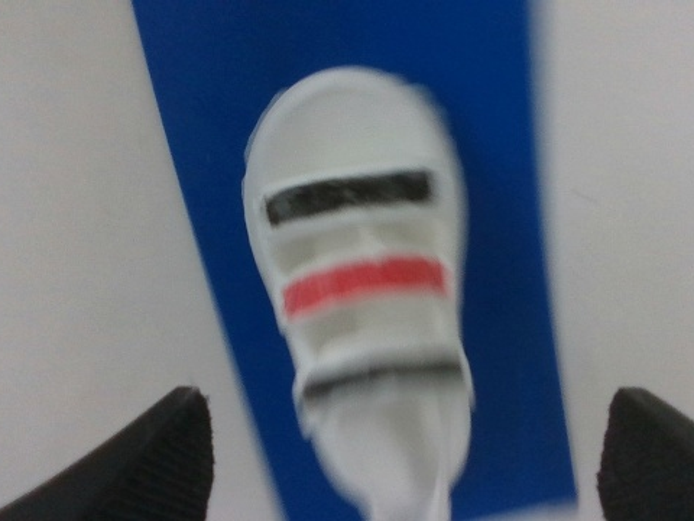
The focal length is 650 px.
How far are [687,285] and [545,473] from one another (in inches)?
3.06

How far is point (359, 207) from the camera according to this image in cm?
17.9

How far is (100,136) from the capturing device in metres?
0.19

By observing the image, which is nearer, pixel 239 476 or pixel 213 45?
pixel 213 45

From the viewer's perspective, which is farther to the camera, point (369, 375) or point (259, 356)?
point (259, 356)

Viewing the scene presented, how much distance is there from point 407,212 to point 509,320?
5.4 cm

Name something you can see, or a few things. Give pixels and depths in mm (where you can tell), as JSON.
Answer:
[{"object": "mat", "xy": [201, 174]}, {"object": "shoe", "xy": [362, 310], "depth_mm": 173}]

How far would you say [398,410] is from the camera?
0.18 metres

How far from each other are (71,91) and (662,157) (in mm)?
172

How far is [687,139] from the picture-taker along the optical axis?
0.623ft

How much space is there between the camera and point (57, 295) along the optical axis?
206mm

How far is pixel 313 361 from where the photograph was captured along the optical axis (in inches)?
6.89

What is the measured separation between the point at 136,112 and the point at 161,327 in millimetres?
67

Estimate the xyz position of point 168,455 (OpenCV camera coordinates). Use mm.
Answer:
(-26, 28, 97)

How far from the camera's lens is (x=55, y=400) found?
0.22 meters

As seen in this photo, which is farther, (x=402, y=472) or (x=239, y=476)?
(x=239, y=476)

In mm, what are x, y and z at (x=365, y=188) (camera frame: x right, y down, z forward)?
(5, -20, 179)

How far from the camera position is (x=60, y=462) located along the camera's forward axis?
0.725 ft
